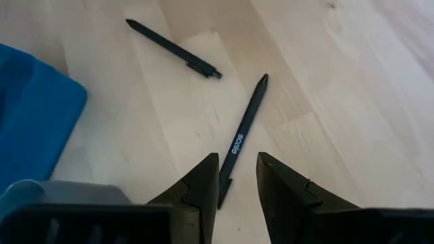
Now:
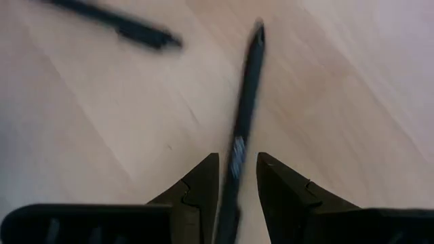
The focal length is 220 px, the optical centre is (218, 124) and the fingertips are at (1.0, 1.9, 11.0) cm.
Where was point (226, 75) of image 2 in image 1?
[242, 98]
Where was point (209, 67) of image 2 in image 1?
[233, 92]
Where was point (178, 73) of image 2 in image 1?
[214, 92]
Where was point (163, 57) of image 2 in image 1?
[208, 82]
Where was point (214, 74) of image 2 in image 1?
[234, 97]
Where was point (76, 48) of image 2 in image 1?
[159, 68]
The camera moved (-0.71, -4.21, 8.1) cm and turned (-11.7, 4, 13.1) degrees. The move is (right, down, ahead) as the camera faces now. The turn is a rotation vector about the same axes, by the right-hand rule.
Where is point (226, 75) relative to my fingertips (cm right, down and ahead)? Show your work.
In image 1: (242, 98)
Lens distortion: small
Corrected for the turn = (242, 98) rotated by (11.7, -4, -13.1) degrees = (215, 48)
Shift in y = 48 - 75 = -27 px
Pixels from centre = 48 - 124 = -76 px
Depth = (focal length × move down - pixels from centre × move ahead) / shift = (220 × (-4.21) - (-76) × 8.1) / (-27) = (-926.2 - (-615.6)) / (-27) = -310.6 / (-27) = 11.5 cm
Right of the camera = (x - centre x) × depth / focal length = (226 - 218) × 11.5 / 220 = 0.4 cm
Down from the camera = (y - centre y) × depth / focal length = (75 - 124) × 11.5 / 220 = -2.6 cm
From the fingertips = (right, down, depth) - fingertips = (0.4, -2.6, 11.5) - (1.0, 1.9, 11.0) = (-0.6, -4.5, 0.5) cm
Would closing now pinch that exact spot? no
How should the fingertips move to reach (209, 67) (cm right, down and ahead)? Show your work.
In image 1: (233, 92)
Lens distortion: small
Corrected for the turn = (233, 92) rotated by (11.7, -4, -13.1) degrees = (205, 44)
Shift in y = 44 - 67 = -23 px
Pixels from centre = 44 - 124 = -80 px
Depth = (focal length × move down - pixels from centre × move ahead) / shift = (220 × (-4.21) - (-80) × 8.1) / (-23) = (-926.2 - (-648)) / (-23) = -278.2 / (-23) = 12.1 cm
Right of the camera = (x - centre x) × depth / focal length = (209 - 218) × 12.1 / 220 = -0.5 cm
Down from the camera = (y - centre y) × depth / focal length = (67 - 124) × 12.1 / 220 = -3.1 cm
From the fingertips = (right, down, depth) - fingertips = (-0.5, -3.1, 12.1) - (1.0, 1.9, 11.0) = (-1.5, -5.0, 1.1) cm
Would closing now pinch that exact spot? no
